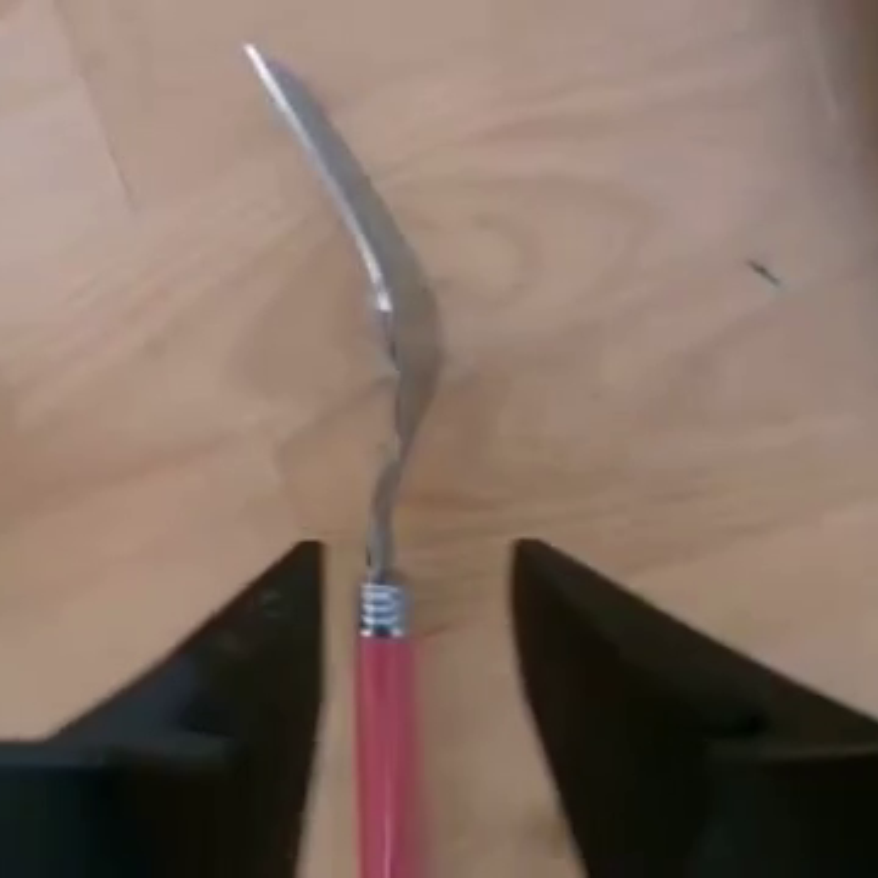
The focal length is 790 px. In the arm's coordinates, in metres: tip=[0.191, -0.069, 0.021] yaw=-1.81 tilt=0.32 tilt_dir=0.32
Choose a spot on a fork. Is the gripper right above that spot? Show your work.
Fork: at (386, 613)
Spot straight below the gripper: (431, 528)
Gap right in the image: about -0.008 m
Gap up in the image: about -0.014 m
Image right, in the arm's axes = (cos(yaw), sin(yaw)) = (cos(-1.81), sin(-1.81)) = (-0.237, -0.972)
Image up, in the arm's axes = (-sin(yaw), cos(yaw)) = (0.972, -0.237)
Move = gap right * image right + gap up * image up = -0.008 * (-0.237, -0.972) + (-0.014) * (0.972, -0.237) = (-0.012, 0.011) m
New position = tip + move = (0.191, -0.069) + (-0.012, 0.011) = (0.179, -0.058) m
Distance to move = sqrt((-0.012)^2 + 0.011^2) = 0.016 m
Lined up (within 0.02 m)? 0.016 < 0.02, so yes
